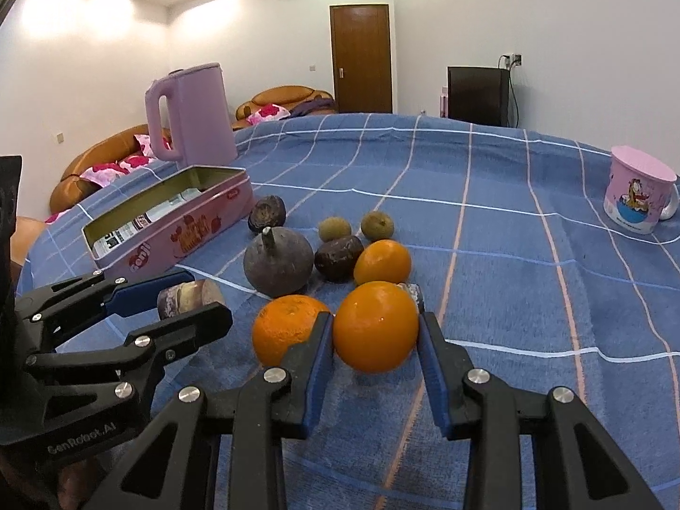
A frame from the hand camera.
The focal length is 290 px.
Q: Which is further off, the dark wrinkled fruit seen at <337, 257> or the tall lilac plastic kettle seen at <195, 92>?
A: The tall lilac plastic kettle is further.
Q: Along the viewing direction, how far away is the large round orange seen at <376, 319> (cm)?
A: The depth is 10.7 centimeters.
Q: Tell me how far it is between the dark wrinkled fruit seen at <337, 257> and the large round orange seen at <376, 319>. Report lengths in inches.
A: Around 3.9 inches.
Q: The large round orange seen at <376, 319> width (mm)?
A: About 33 millimeters across.
